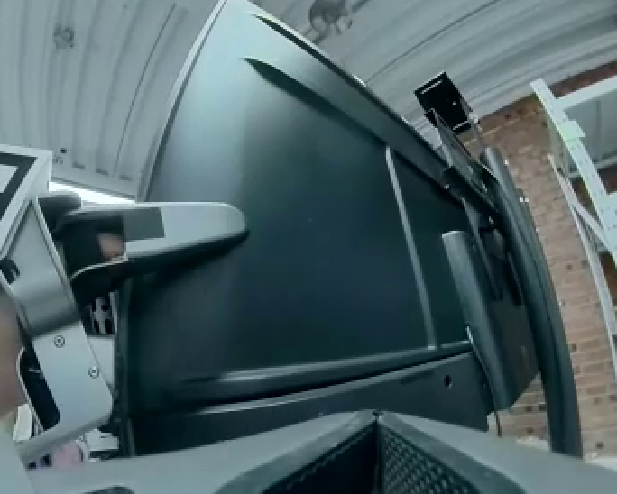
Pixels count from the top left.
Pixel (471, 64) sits 1.508 m from the camera.
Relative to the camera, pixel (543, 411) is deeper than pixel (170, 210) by 0.720 m.
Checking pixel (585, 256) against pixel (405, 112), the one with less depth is pixel (585, 256).
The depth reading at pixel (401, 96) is 1.856 m.
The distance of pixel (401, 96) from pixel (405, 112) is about 0.166 m.
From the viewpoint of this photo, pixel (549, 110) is 0.687 m away.
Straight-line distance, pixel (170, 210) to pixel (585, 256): 1.590 m.
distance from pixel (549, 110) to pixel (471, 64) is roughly 1.165 m
